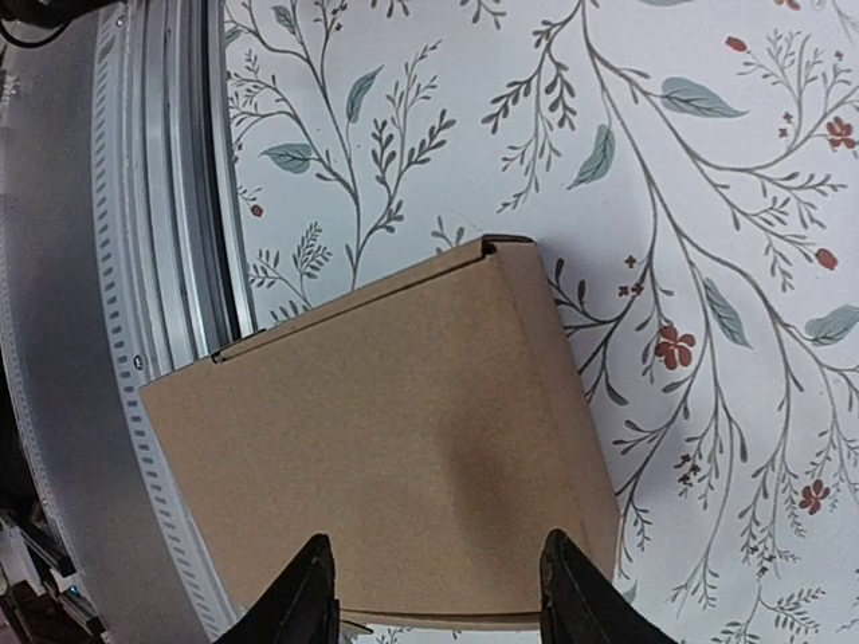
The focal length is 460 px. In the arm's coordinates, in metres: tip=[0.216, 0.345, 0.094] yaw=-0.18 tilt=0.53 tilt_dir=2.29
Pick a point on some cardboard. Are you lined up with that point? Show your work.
Cardboard: at (407, 421)
Going straight down, the gripper lands at: (473, 507)
Error right in the picture ≈ -0.017 m
Error up in the picture ≈ 0.023 m
Picture right, in the arm's axes = (cos(yaw), sin(yaw)) = (cos(-0.18), sin(-0.18)) = (0.984, -0.179)
Picture up, in the arm's axes = (-sin(yaw), cos(yaw)) = (0.179, 0.984)
Move = error right × picture right + error up × picture up = -0.017 × (0.984, -0.179) + 0.023 × (0.179, 0.984) = (-0.013, 0.026) m
New position = tip + move = (0.216, 0.345) + (-0.013, 0.026) = (0.203, 0.371) m
Distance to move = √((-0.013)² + 0.026²) = 0.029 m
Lined up (within 0.02 m)? 0.029 ≥ 0.02, so no
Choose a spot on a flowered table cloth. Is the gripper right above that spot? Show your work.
Flowered table cloth: at (663, 140)
Going straight down, the gripper lands at: (473, 507)
Error right in the picture ≈ 0.052 m
Error up in the picture ≈ 0.108 m
Picture right, in the arm's axes = (cos(yaw), sin(yaw)) = (cos(-0.18), sin(-0.18)) = (0.984, -0.179)
Picture up, in the arm's axes = (-sin(yaw), cos(yaw)) = (0.179, 0.984)
Move = error right × picture right + error up × picture up = 0.052 × (0.984, -0.179) + 0.108 × (0.179, 0.984) = (0.070, 0.097) m
New position = tip + move = (0.216, 0.345) + (0.070, 0.097) = (0.286, 0.442) m
Distance to move = √(0.070² + 0.097²) = 0.120 m
Lined up (within 0.02 m)? 0.120 ≥ 0.02, so no
